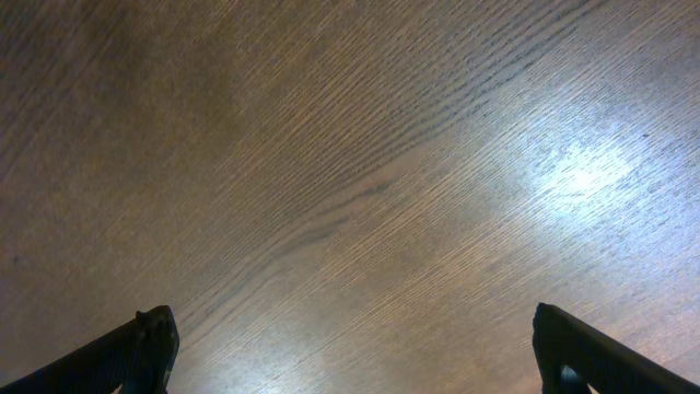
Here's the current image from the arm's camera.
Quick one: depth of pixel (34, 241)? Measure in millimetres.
246 millimetres

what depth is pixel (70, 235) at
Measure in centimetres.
24.5 centimetres

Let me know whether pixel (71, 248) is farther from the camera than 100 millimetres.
yep

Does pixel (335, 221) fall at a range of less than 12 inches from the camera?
yep

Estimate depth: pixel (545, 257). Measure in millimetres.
254 millimetres

